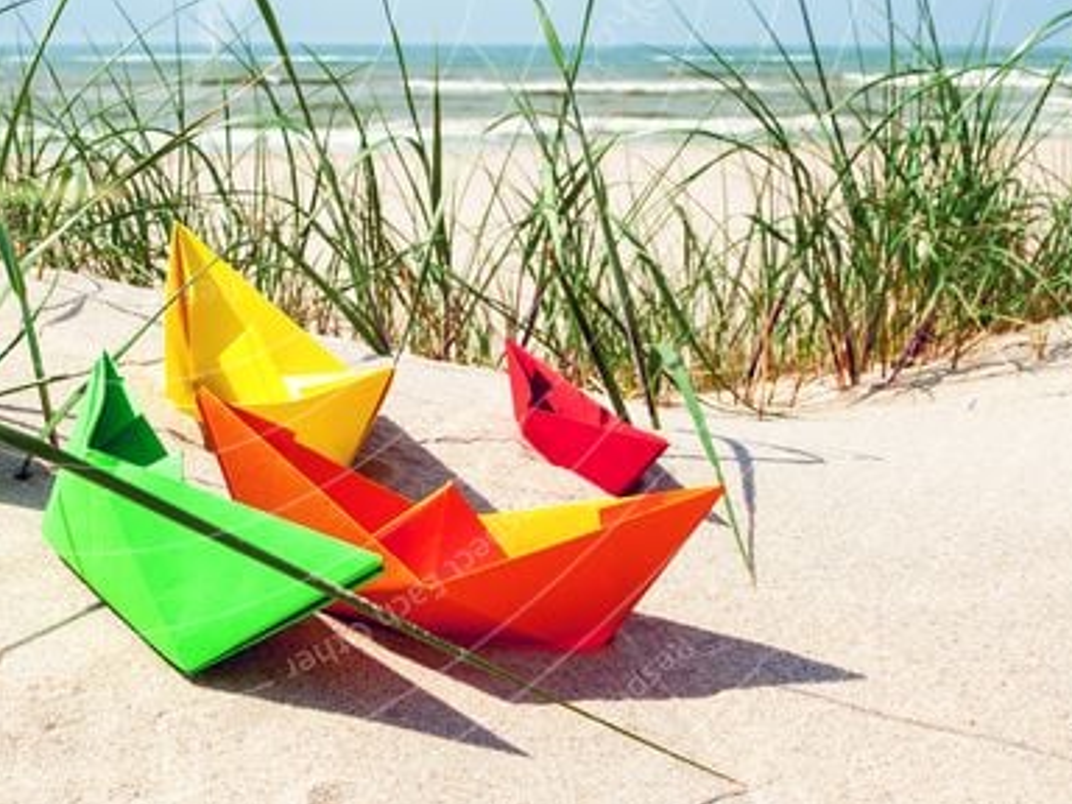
Determine whether the green paper boat seen at column 177, row 556 is positioned farther from the camera than the yellow paper boat seen at column 261, row 355. (yes/no) no
Tell me if the red paper boat seen at column 467, row 542 is nearer to the camera than 50 inches. (yes/no) yes
Range to the spot at pixel column 110, row 665 (inches)? The camera sees the spot at pixel column 110, row 665 at a depth of 37.6 inches.
How far is the spot at pixel column 414, row 749 from me, looking through this camera (inches)? The spot at pixel column 414, row 749 sits 36.1 inches from the camera.
Kindly provide the distance between the red paper boat seen at column 467, row 542 and the green paper boat seen at column 177, row 556. Measure in inches. Straight-line distance, the red paper boat seen at column 467, row 542 to the green paper boat seen at column 177, row 556: 4.9 inches.
